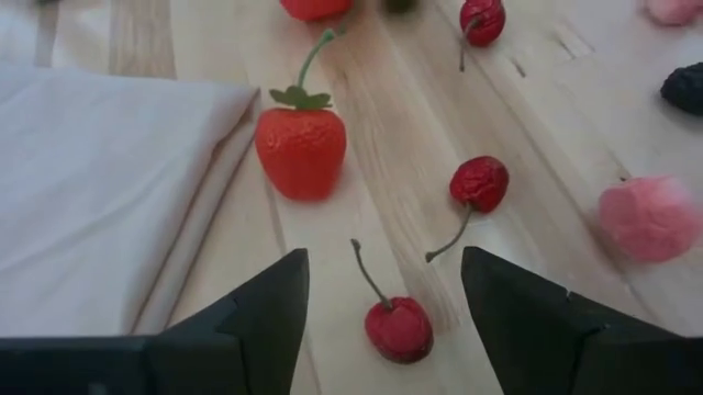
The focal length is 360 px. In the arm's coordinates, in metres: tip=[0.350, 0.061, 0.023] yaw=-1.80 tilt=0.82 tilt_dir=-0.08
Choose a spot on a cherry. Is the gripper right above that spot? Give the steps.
Cherry: pixel (398, 327)
Where the gripper would land: (394, 285)
Error right in the picture ~ 0.001 m
Error up in the picture ~ -0.017 m
Picture right, in the arm's axes = (cos(yaw), sin(yaw)) = (cos(-1.80), sin(-1.80)) = (-0.227, -0.974)
Picture up, in the arm's axes = (-sin(yaw), cos(yaw)) = (0.974, -0.227)
Move = error right * picture right + error up * picture up = 0.001 * (-0.227, -0.974) + (-0.017) * (0.974, -0.227) = (-0.017, 0.003) m
Target = tip + move = (0.350, 0.061) + (-0.017, 0.003) = (0.333, 0.064) m
Length of the move = sqrt((-0.017)**2 + 0.003**2) = 0.017 m
Lined up (within 0.02 m)? 0.017 < 0.02, so yes
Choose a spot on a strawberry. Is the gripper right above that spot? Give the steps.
Strawberry: pixel (301, 148)
Where the gripper would land: (394, 285)
Error right in the picture ~ -0.032 m
Error up in the picture ~ 0.049 m
Picture right, in the arm's axes = (cos(yaw), sin(yaw)) = (cos(-1.80), sin(-1.80)) = (-0.227, -0.974)
Picture up, in the arm's axes = (-sin(yaw), cos(yaw)) = (0.974, -0.227)
Move = error right * picture right + error up * picture up = -0.032 * (-0.227, -0.974) + 0.049 * (0.974, -0.227) = (0.055, 0.020) m
Target = tip + move = (0.350, 0.061) + (0.055, 0.020) = (0.405, 0.081) m
Length of the move = sqrt(0.055**2 + 0.020**2) = 0.059 m
Lined up (within 0.02 m)? 0.059 >= 0.02, so no
